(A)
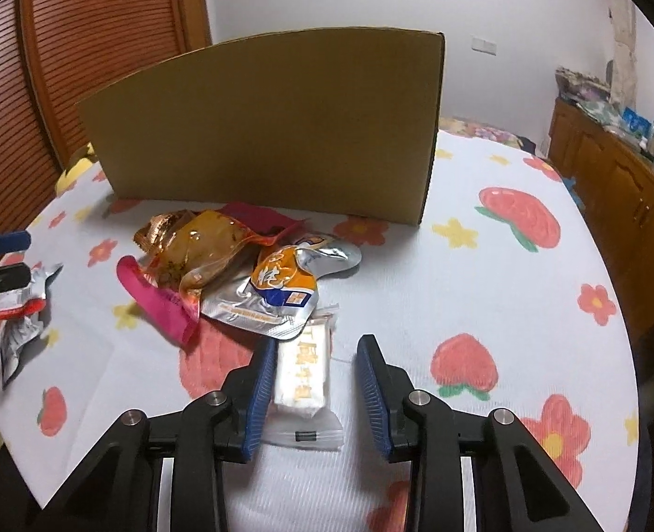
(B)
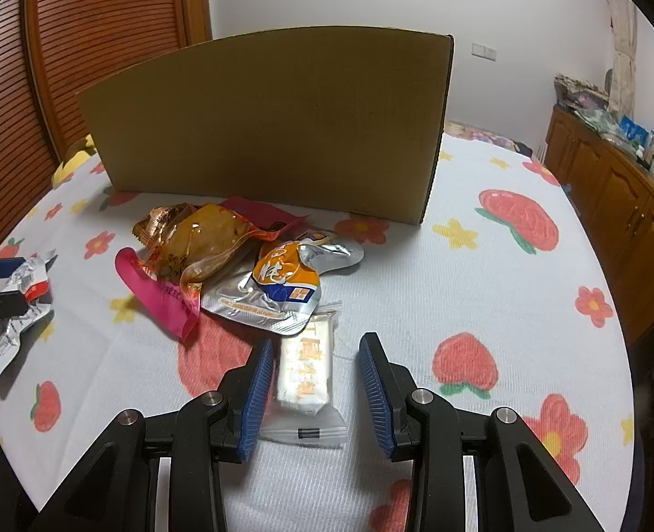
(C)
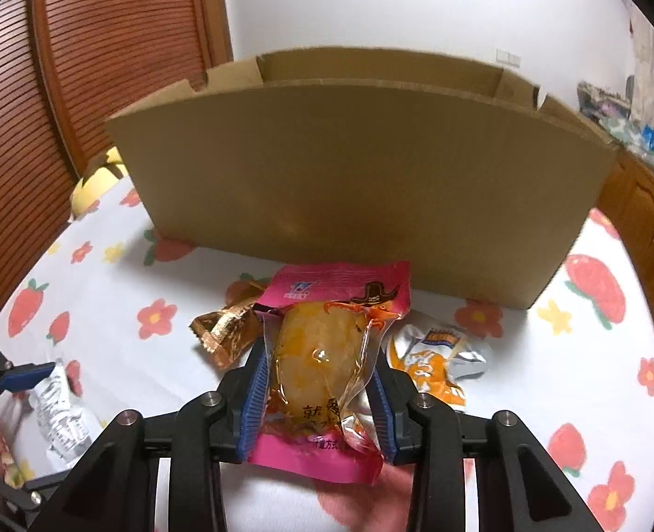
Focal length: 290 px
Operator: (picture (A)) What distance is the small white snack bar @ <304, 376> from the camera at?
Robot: 4.2 in
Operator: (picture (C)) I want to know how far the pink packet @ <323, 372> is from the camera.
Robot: 3.7 in
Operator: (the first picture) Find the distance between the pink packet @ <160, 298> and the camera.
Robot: 5.3 in
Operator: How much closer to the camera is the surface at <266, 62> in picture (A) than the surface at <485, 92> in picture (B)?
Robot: 53.1 in
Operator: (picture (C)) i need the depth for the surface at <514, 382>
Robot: 5.0 in
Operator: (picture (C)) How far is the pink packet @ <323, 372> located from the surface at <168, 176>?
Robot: 6.3 in
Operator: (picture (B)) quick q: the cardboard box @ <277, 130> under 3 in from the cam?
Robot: no
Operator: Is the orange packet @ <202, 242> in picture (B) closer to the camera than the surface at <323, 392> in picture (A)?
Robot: no
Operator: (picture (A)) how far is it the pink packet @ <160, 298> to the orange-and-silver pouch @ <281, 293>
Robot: 2.7 in
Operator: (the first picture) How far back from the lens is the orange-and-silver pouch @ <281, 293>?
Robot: 5.3 in
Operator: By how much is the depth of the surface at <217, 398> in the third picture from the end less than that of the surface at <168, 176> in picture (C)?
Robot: 3.6 in
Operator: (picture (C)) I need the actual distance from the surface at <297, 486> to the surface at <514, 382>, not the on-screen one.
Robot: 5.0 in
